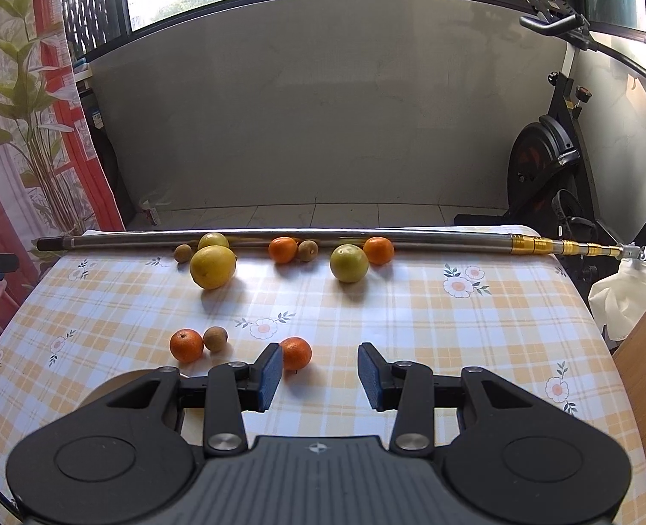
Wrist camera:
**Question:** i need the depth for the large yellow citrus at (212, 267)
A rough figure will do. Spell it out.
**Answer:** three hundred eighty millimetres

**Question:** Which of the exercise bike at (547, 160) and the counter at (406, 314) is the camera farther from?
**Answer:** the exercise bike

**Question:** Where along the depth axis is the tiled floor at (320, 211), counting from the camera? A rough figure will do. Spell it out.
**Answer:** one thousand four hundred ninety-nine millimetres

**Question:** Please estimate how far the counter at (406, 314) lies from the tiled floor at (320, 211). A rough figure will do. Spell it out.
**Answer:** one thousand one hundred ninety-two millimetres

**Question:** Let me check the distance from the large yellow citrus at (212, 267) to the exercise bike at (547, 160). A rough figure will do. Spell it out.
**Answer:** one thousand eighty-nine millimetres

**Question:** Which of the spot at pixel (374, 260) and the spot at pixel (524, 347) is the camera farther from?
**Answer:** the spot at pixel (374, 260)

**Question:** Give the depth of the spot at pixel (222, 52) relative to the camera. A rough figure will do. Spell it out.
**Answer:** one thousand one hundred twelve millimetres

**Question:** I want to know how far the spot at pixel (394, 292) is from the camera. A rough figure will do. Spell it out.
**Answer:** three hundred seventy-eight millimetres

